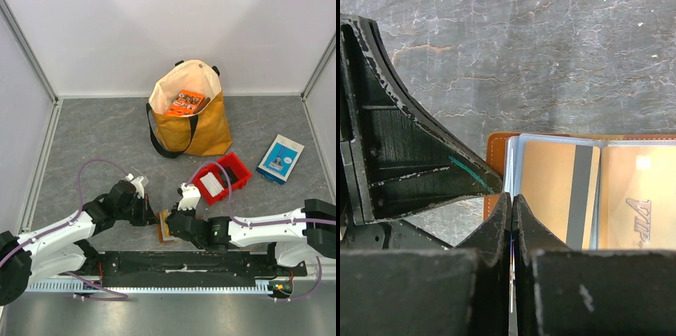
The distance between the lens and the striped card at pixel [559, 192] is 0.188 m.
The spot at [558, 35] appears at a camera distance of 0.219 m.
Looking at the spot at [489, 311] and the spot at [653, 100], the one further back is the spot at [653, 100].
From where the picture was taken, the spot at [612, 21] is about 0.200 m away.
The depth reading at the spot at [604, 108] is 0.202 m.
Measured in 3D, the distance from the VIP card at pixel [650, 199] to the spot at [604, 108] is 0.073 m.
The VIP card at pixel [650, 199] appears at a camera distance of 0.176 m.
